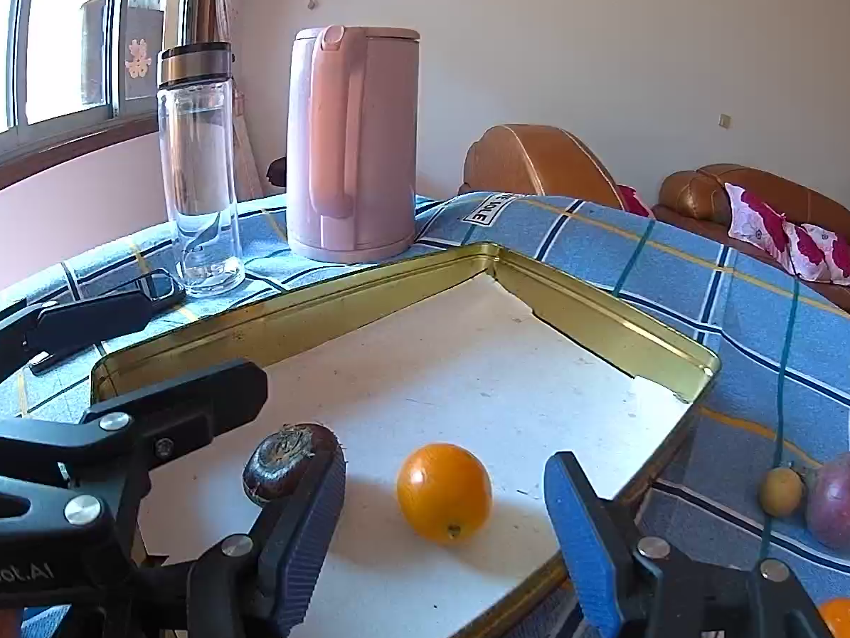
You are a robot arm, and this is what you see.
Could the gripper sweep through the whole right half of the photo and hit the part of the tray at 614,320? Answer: yes
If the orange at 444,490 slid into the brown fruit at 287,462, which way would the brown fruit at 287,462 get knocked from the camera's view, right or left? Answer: left
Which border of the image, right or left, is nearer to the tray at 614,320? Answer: right
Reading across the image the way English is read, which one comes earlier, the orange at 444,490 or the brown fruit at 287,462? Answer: the brown fruit
